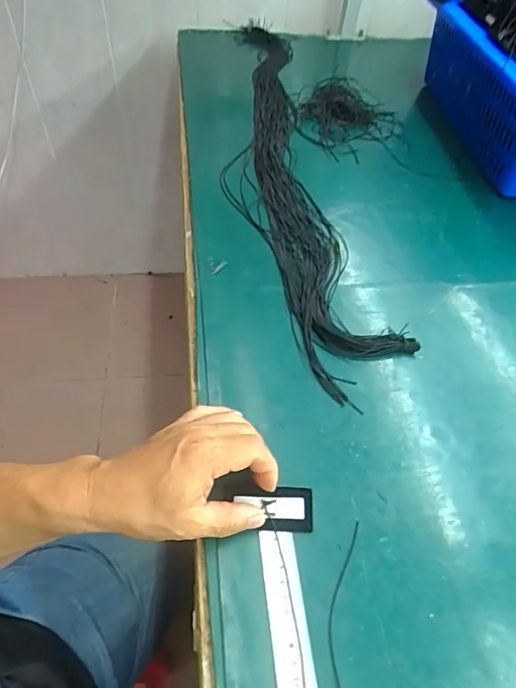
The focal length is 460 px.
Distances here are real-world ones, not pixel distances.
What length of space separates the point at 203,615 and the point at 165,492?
9.4 cm

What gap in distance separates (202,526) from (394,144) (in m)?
0.66

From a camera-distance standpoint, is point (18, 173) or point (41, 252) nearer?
point (18, 173)

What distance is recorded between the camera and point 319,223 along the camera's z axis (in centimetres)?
60.1

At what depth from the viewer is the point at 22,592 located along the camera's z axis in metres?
0.48

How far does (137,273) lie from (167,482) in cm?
137.0

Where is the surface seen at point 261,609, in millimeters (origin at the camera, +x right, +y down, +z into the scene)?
(2, 190, 329)

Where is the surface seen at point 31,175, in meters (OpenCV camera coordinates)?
(-0.624, -0.463, 1.268)

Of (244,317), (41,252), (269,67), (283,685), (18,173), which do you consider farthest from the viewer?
(41,252)

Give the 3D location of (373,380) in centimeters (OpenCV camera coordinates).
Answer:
(11.6, 3.6, 46.1)

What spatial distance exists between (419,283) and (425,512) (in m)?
0.27

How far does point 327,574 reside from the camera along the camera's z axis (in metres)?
0.35

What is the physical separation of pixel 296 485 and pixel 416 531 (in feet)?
0.34

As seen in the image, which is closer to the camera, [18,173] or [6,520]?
[6,520]

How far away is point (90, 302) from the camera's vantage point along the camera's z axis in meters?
1.56

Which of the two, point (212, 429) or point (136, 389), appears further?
point (136, 389)

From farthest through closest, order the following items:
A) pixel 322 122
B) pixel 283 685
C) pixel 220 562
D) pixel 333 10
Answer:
pixel 333 10 > pixel 322 122 > pixel 220 562 > pixel 283 685

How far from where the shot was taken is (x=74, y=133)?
3.933 feet

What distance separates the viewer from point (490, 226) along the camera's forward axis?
0.63 meters

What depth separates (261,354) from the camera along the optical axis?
1.544 feet

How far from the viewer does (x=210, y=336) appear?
19.03 inches

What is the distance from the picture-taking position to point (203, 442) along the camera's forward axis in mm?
329

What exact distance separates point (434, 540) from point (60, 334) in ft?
4.67
